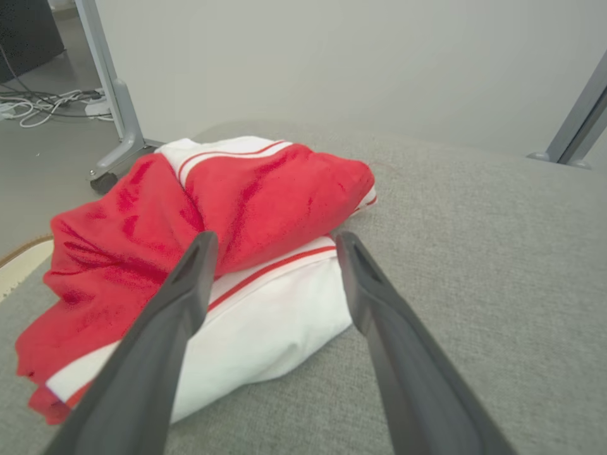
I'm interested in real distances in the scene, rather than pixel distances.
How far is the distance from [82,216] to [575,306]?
27.6 centimetres

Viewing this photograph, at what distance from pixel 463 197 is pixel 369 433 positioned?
0.187m

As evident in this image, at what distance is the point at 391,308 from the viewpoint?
0.247 ft

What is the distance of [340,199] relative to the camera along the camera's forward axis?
0.182 metres

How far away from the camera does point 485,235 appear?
8.44 inches

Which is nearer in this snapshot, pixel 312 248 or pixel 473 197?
pixel 312 248

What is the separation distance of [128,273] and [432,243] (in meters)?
0.179

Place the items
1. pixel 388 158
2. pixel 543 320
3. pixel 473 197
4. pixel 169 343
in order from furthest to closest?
pixel 388 158, pixel 473 197, pixel 543 320, pixel 169 343

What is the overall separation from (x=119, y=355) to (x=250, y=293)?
0.089 metres

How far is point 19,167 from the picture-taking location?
2.786ft

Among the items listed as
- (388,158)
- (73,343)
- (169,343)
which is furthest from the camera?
(388,158)

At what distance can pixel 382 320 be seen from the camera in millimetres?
73

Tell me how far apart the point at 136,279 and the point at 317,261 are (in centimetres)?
9.2

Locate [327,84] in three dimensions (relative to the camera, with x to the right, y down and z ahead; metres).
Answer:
(0.047, -0.281, 0.604)

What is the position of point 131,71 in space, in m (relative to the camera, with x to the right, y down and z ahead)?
(-0.419, -0.381, 0.715)

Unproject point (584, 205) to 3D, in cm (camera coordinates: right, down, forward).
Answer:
(22.4, -1.8, 24.9)

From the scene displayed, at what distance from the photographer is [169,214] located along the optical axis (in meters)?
0.137

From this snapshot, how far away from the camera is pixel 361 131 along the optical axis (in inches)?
13.85

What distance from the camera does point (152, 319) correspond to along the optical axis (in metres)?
0.069

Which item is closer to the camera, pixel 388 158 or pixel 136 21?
pixel 388 158

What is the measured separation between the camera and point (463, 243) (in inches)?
8.19

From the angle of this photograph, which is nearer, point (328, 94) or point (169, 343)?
point (169, 343)

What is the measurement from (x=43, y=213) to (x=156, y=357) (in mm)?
900
